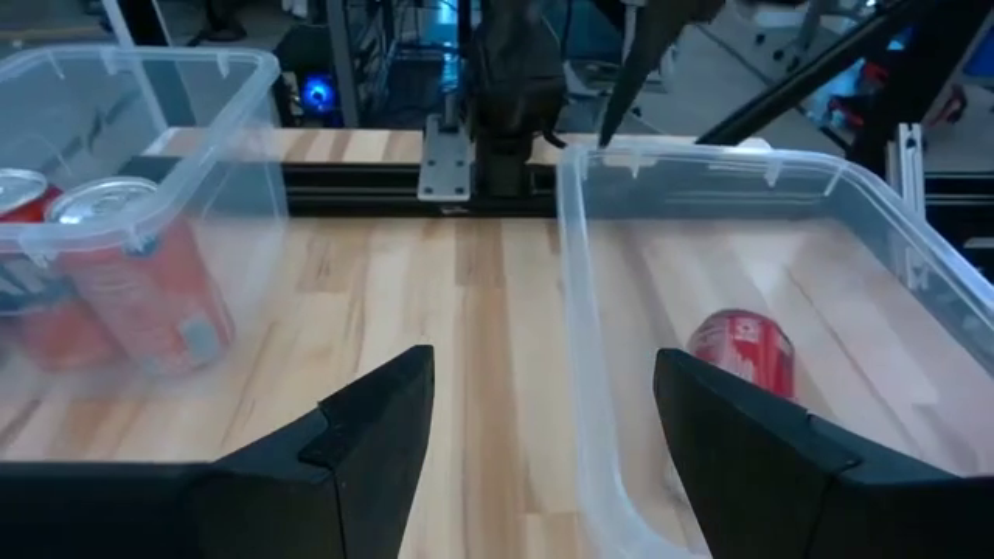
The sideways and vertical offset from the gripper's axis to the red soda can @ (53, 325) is 0.279 m to the left and 0.069 m down.
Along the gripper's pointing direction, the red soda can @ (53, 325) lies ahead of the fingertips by 0.174 m.
